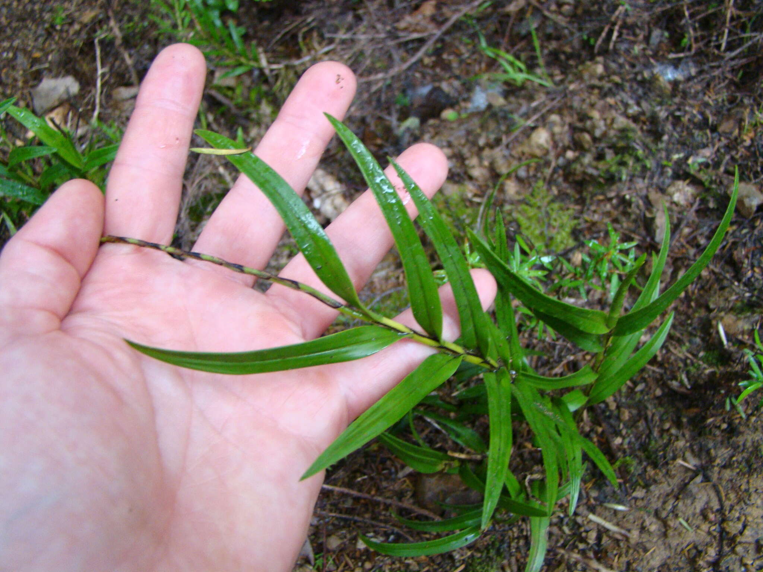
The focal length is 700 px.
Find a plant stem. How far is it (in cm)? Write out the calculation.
Position in the image: (317, 296)
Endpoints: (110, 235), (497, 366)
Apparent span = √((497 - 110)² + (366 - 235)²) = 409 px
Physical span ≈ 15.2 cm
Depth = focal length · physical span / apparent span = 700 · 15.2 / 409 = 26.0 cm
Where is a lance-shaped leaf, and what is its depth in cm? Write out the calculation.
Position in the image: (283, 353)
Endpoints: (132, 346), (402, 337)
Apparent span = √((402 - 132)² + (346 - 337)²) = 270 px
Physical span ≈ 9.1 cm
Depth = focal length · physical span / apparent span = 700 · 9.1 / 270 = 23.6 cm
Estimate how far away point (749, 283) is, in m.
0.31
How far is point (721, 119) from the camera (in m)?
0.35
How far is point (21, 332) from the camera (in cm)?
23.2
